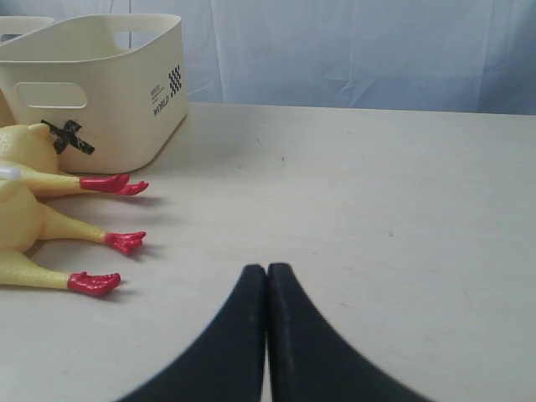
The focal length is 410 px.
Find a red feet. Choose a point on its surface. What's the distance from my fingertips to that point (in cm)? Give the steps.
Where the fingertips would meet: at (272, 299), depth ~ 12.0 cm
Red feet: at (93, 284), depth ~ 34.1 cm
Ahead = object depth - fingertip depth = 34.1 - 12.0 = 22.1 cm
Right of the fingertips ~ -14.3 cm
Down from the fingertips ~ 4.9 cm
Straight-line distance = sqrt(ahead**2 + right**2 + down**2) = sqrt(22.1**2 + (-14.3)**2 + 4.9**2) = 26.8 cm
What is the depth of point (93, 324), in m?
0.32
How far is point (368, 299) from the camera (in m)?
0.33
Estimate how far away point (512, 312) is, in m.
0.32
